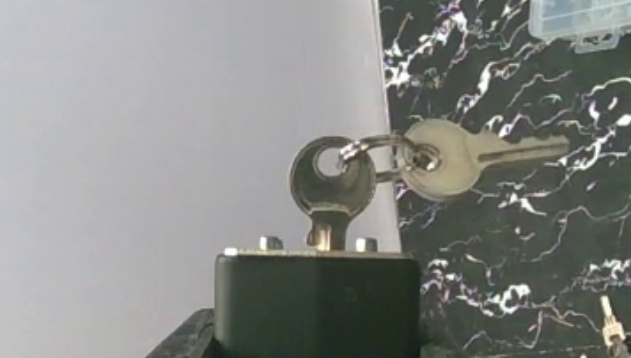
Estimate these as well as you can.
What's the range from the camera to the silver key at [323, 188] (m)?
0.127 m
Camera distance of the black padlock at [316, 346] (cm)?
11.8 cm
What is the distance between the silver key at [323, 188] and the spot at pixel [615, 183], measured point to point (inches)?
21.3 in
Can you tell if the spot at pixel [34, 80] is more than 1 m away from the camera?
no
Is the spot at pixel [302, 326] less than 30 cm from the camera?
yes
